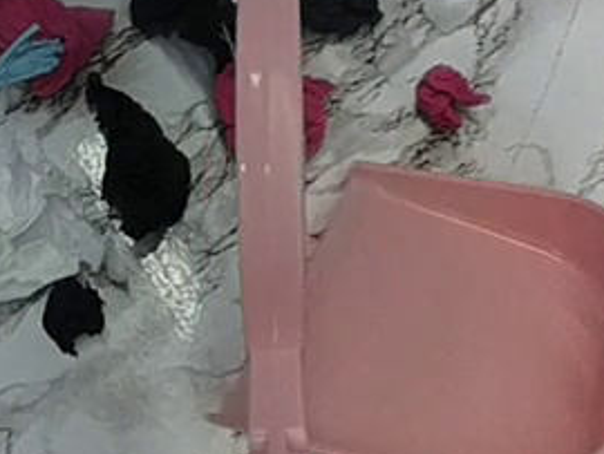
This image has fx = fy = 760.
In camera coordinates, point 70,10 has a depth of 32 cm.
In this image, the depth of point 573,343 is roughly 26 cm.
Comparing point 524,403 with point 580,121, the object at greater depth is point 580,121.
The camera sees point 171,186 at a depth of 32 cm.
